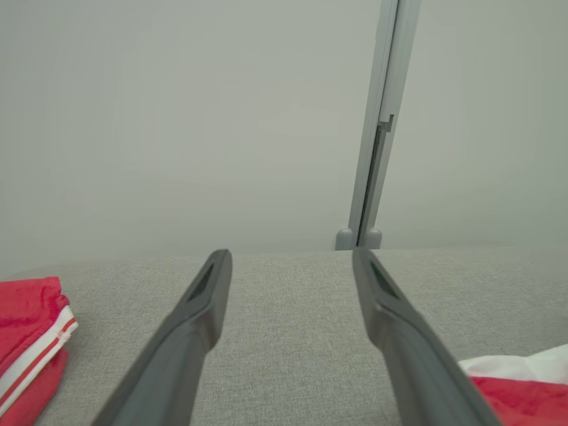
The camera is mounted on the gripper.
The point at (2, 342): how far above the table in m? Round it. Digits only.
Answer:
0.04
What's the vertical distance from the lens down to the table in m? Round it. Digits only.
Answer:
0.19
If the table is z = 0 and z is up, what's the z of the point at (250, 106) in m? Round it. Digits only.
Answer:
0.17
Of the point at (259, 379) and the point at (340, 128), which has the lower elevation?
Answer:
point at (259, 379)
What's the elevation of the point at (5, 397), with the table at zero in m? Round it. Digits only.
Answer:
0.02
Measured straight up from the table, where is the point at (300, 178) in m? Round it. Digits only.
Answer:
0.03
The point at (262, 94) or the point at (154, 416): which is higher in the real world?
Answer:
point at (262, 94)
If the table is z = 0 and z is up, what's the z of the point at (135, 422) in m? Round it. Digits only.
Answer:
0.14
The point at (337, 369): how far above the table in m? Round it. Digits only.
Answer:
0.00
